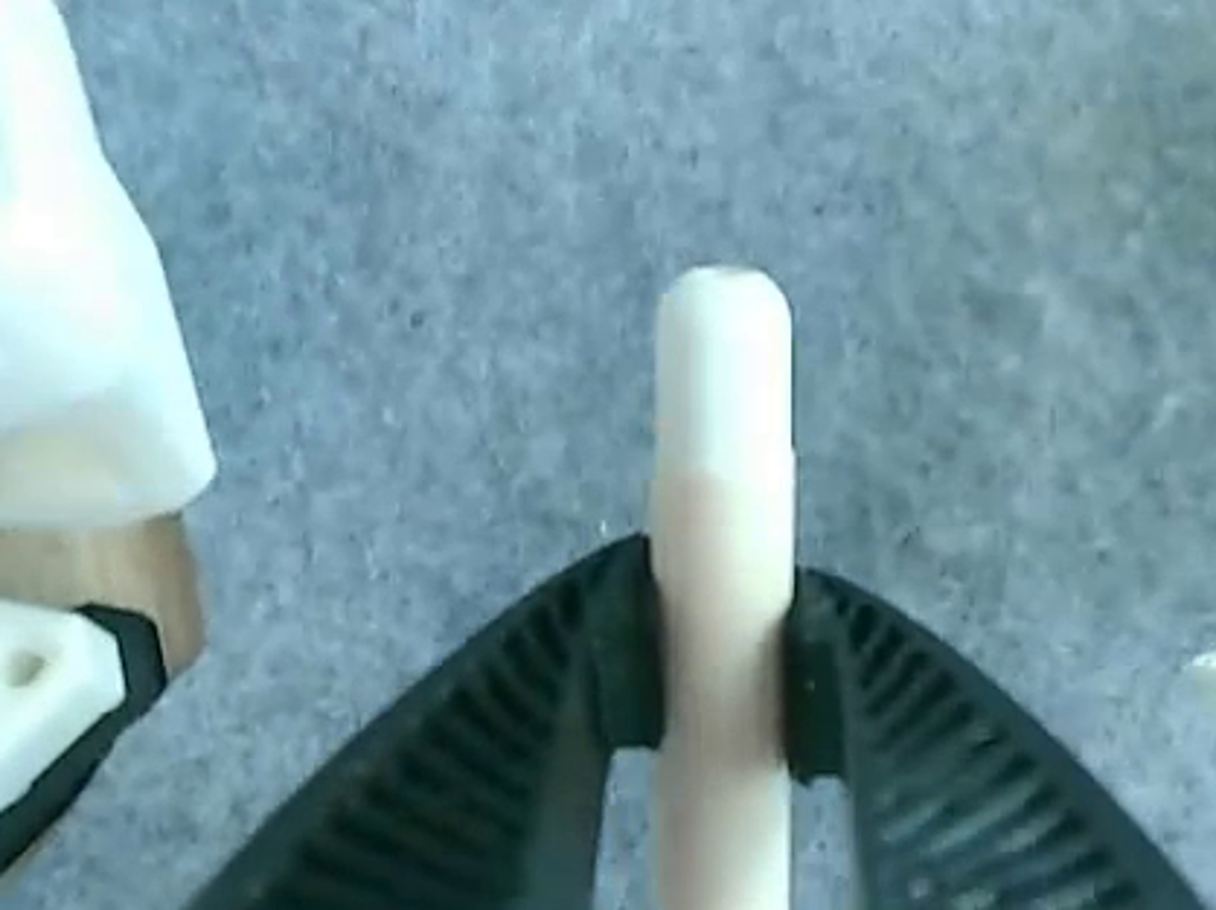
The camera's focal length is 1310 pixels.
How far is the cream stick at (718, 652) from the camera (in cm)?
12.3
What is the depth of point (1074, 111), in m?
0.252
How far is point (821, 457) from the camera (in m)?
0.216
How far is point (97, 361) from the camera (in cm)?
12.4
